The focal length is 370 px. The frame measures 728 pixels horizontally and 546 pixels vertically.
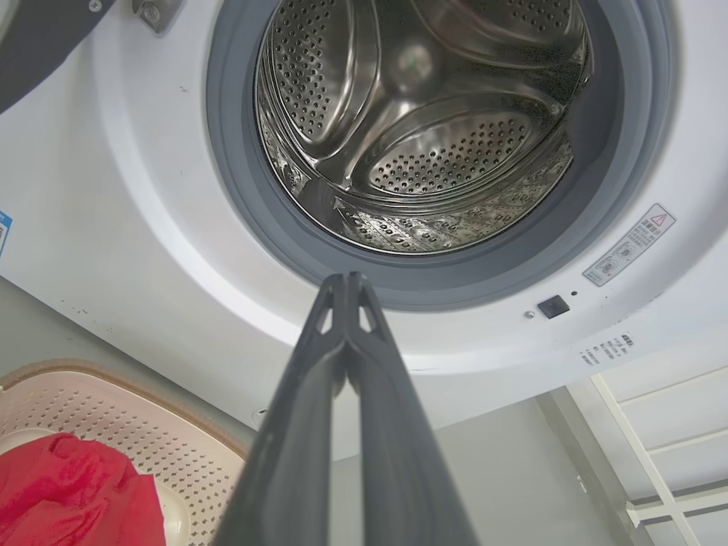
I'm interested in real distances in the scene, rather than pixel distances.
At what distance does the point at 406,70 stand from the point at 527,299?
426mm

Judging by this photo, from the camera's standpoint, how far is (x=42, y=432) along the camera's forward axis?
387mm

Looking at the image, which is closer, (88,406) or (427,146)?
(88,406)

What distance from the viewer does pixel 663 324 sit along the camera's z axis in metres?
0.341

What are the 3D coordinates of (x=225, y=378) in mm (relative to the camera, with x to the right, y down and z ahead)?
(-179, 137, 480)

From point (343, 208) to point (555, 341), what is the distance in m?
0.455

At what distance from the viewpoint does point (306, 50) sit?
0.602 meters

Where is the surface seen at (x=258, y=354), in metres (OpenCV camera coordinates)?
(-0.124, 0.096, 0.438)

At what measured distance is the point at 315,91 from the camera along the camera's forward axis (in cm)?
63.6

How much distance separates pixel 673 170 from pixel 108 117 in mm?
437

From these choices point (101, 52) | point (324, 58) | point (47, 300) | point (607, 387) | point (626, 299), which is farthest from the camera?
point (607, 387)

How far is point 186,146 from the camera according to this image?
31.1 cm

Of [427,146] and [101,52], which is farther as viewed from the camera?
[427,146]

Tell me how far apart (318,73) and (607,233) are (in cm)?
51.4

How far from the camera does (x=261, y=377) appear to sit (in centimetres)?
46.6

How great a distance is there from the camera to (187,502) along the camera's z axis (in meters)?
0.455

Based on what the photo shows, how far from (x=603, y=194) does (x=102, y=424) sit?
1.731ft

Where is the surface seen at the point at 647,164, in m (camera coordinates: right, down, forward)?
(0.209, -0.080, 0.275)

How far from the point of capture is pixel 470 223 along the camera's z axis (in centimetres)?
66.4

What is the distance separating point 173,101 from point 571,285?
1.248ft

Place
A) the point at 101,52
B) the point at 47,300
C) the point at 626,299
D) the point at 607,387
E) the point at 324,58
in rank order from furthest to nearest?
the point at 607,387 > the point at 324,58 > the point at 47,300 > the point at 626,299 > the point at 101,52

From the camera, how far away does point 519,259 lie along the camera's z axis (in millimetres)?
349

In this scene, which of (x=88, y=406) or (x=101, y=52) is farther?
(x=88, y=406)
